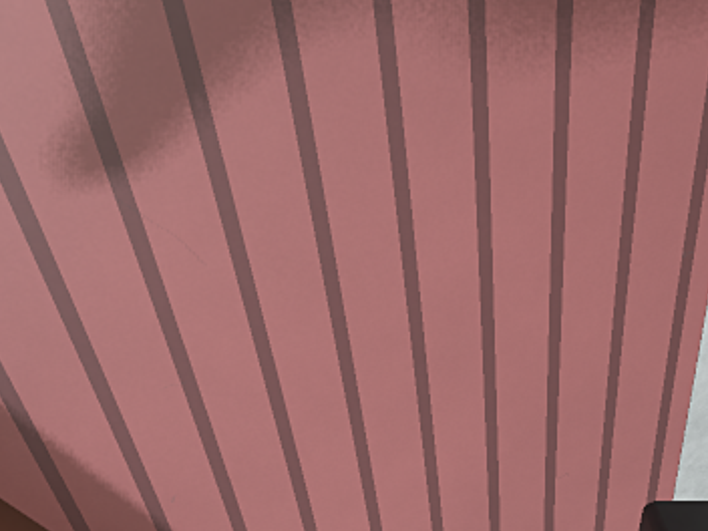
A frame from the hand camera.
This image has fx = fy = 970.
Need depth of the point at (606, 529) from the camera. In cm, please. about 26.8 centimetres
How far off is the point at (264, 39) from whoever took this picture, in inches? about 5.7 inches
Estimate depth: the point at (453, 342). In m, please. about 0.201 metres
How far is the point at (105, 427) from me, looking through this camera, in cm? about 18.1 centimetres
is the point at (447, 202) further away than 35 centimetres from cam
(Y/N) N
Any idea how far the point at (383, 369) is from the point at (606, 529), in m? about 0.108 metres
